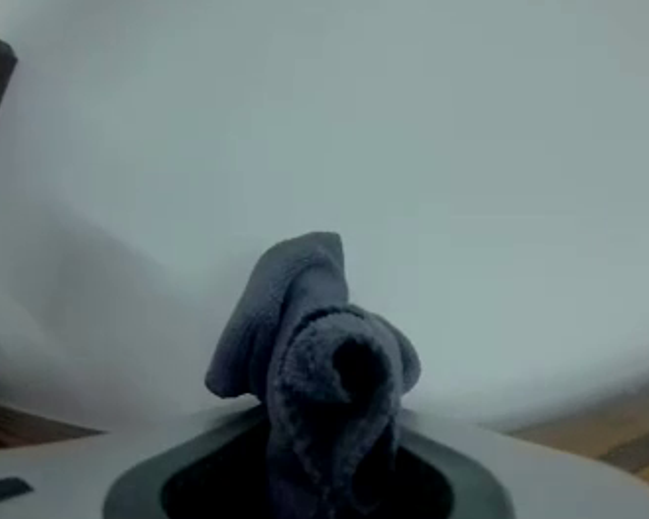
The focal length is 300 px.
estimated depth of pixel (345, 229) (cm) = 15
distance camera to pixel (209, 439) (cm) = 7
pixel (229, 177) distance from viewpoint (cm) = 15
pixel (83, 264) z distance from camera (cm) = 16
distance camera to pixel (244, 331) (cm) = 10
pixel (345, 219) camera range (cm) = 15
depth of pixel (244, 201) (cm) = 15
